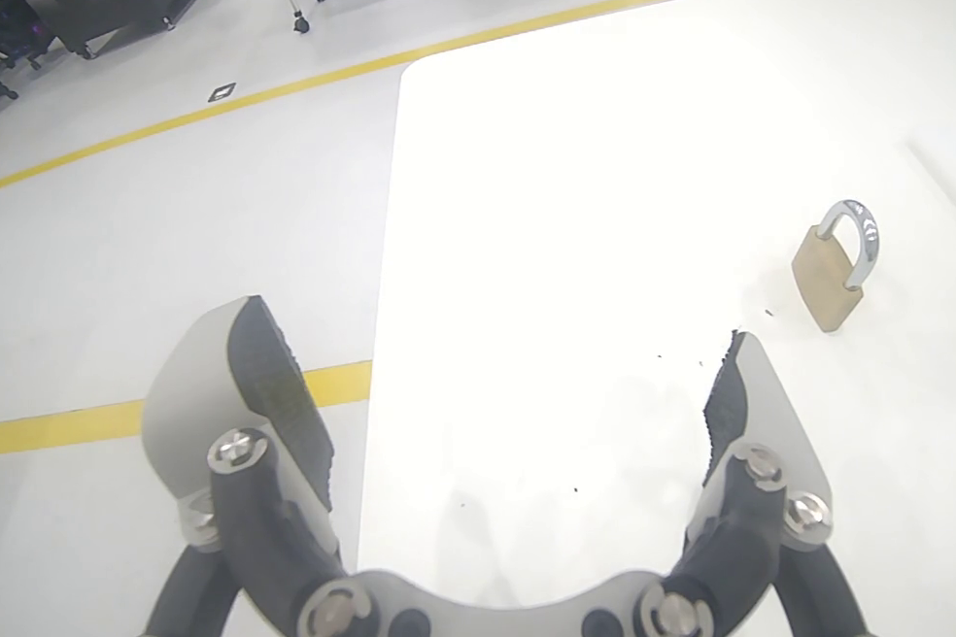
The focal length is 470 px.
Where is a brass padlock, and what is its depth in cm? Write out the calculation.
Pixel: (829, 280)
Opposite edges: (810, 311), (865, 207)
Apparent span = √((865 − 810)² + (311 − 207)²) = 118 px
True span ≈ 5.6 cm
Distance = focal length × true span / apparent span = 470 × 5.6 / 118 = 22.3 cm
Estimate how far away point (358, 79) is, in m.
1.88
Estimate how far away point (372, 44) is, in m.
2.04
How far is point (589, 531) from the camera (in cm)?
20.4
